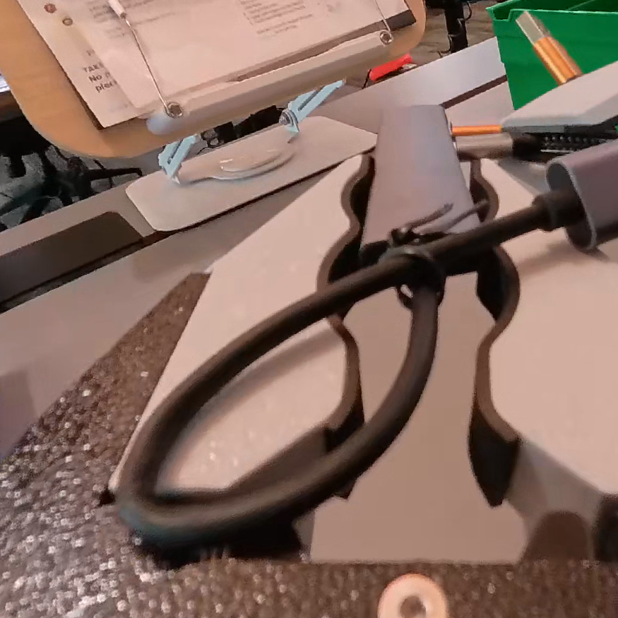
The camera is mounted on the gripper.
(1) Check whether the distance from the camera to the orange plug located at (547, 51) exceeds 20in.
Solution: No.
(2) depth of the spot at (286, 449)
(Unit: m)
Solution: 0.07m.
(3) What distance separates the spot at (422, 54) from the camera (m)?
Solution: 3.72m.
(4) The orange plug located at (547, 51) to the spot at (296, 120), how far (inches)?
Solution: 18in.
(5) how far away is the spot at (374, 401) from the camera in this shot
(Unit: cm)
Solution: 27cm.
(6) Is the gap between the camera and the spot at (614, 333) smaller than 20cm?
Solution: Yes.
